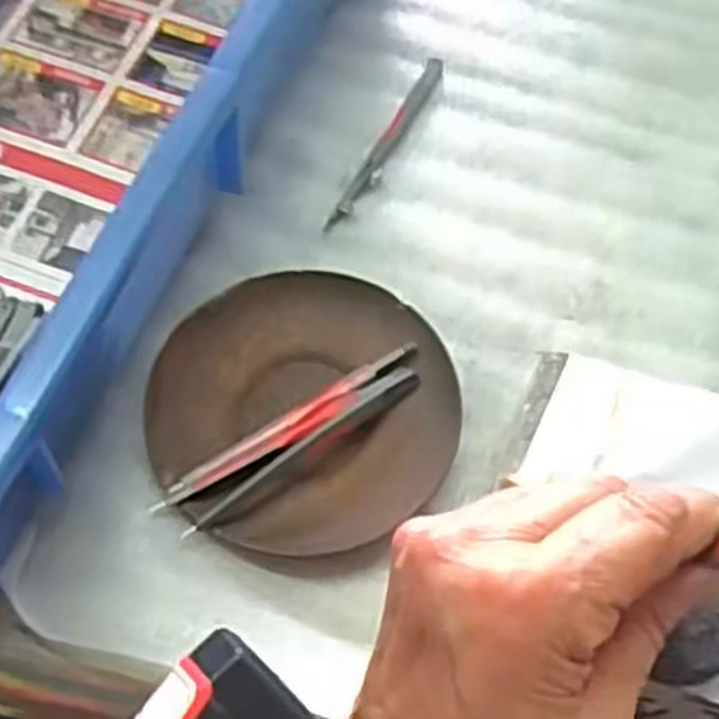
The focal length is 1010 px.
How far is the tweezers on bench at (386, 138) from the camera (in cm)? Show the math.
Edges: (440, 58), (327, 233)
True size: about 9.1 cm
Size in the image = sqrt((440 - 327)^2 + (233 - 58)^2) = 208 px
Depth = focal length * true size / size in the image = 1010 * 9.1 / 208 = 44.2 cm
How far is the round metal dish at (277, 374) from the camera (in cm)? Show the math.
Edges: (141, 415), (462, 415)
True size: about 12.1 cm
Size in the image = 462 - 141 = 321 px
Depth = focal length * true size / size in the image = 1010 * 12.1 / 321 = 38.1 cm
